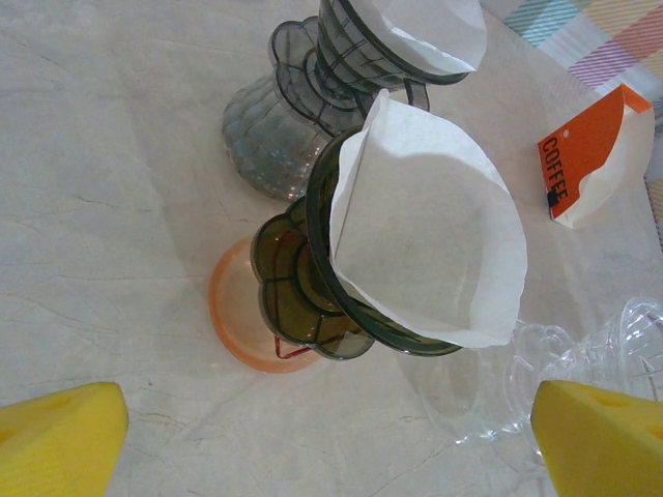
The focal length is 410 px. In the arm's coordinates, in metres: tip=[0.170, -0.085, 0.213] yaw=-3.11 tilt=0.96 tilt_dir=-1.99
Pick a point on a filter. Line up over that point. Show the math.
Filter: at (430, 233)
Where the gripper would land: (159, 406)
Offset right in the image ≈ 0.094 m
Offset up in the image ≈ 0.082 m
Image right, in the arm's axes = (cos(yaw), sin(yaw)) = (cos(-3.11), sin(-3.11)) = (-1.000, -0.032)
Image up, in the arm's axes = (-sin(yaw), cos(yaw)) = (0.032, -1.000)
Move = offset right × image right + offset up × image up = 0.094 × (-1.000, -0.032) + 0.082 × (0.032, -1.000) = (-0.091, -0.085) m
New position = tip + move = (0.170, -0.085) + (-0.091, -0.085) = (0.079, -0.170) m
Distance to move = √((-0.091)² + (-0.085)²) = 0.125 m
Lined up already (within 0.02 m)? 0.125 ≥ 0.02, so no
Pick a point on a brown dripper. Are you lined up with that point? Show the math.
Brown dripper: at (301, 291)
Where the gripper would land: (159, 406)
Offset right in the image ≈ 0.049 m
Offset up in the image ≈ 0.058 m
Image right, in the arm's axes = (cos(yaw), sin(yaw)) = (cos(-3.11), sin(-3.11)) = (-1.000, -0.032)
Image up, in the arm's axes = (-sin(yaw), cos(yaw)) = (0.032, -1.000)
Move = offset right × image right + offset up × image up = 0.049 × (-1.000, -0.032) + 0.058 × (0.032, -1.000) = (-0.047, -0.060) m
New position = tip + move = (0.170, -0.085) + (-0.047, -0.060) = (0.123, -0.145) m
Distance to move = √((-0.047)² + (-0.060)²) = 0.076 m
Lined up (within 0.02 m)? 0.076 ≥ 0.02, so no
